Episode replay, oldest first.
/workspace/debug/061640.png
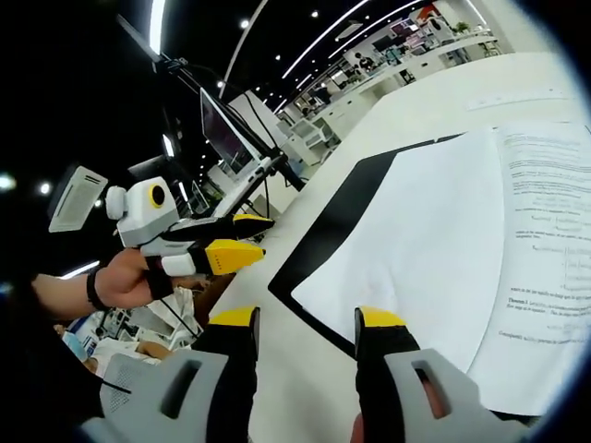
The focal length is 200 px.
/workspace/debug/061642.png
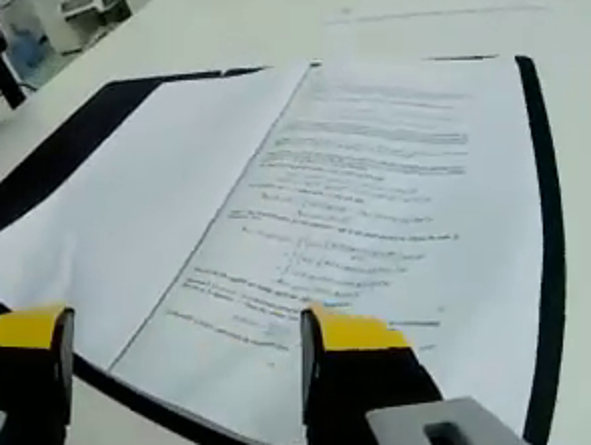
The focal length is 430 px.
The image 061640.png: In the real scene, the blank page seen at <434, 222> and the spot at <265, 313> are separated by 9.5 in, point to point.
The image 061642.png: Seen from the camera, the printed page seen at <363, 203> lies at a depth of 9.3 in.
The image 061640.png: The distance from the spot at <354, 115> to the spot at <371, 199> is 96.8 in.
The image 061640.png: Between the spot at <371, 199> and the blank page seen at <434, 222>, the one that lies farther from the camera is the spot at <371, 199>.
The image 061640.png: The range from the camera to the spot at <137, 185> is 5.9 in.
